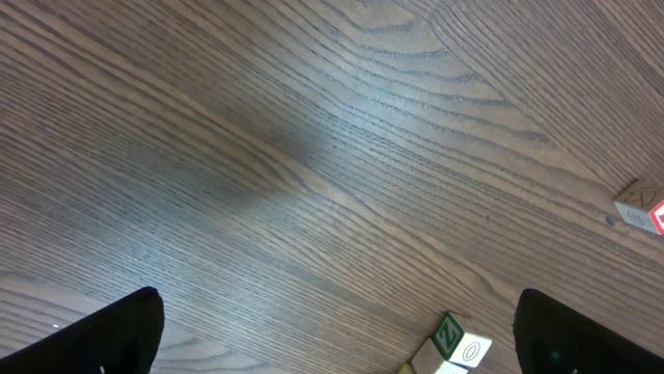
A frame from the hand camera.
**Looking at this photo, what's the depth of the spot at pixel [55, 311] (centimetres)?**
23.7 centimetres

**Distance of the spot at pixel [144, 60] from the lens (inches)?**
8.0 inches

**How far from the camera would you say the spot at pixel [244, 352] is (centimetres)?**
27.6 centimetres

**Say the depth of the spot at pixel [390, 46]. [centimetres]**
22.7 centimetres

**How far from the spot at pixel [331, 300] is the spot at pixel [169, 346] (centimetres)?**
13.1 centimetres

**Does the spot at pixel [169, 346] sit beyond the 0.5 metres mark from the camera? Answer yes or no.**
no

